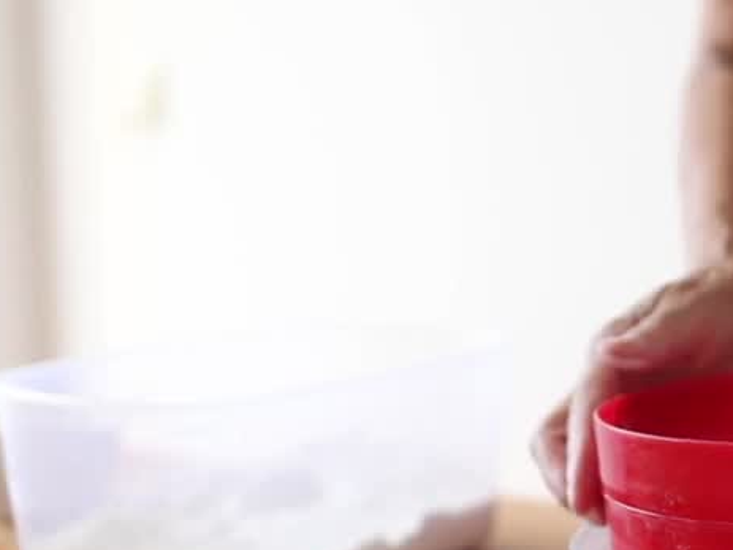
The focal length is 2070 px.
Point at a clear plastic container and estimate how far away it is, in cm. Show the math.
Pixel: (250, 471)
Edges: (11, 504), (497, 439)
Span in the image = √((497 - 11)² + (504 - 439)²) = 490 px
Physical span ≈ 27.0 cm
Depth = focal length × physical span / span in the image = 2070 × 27.0 / 490 = 114.1 cm
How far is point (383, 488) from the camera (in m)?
1.203
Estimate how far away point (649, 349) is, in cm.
108.8
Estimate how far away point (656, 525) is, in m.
0.908
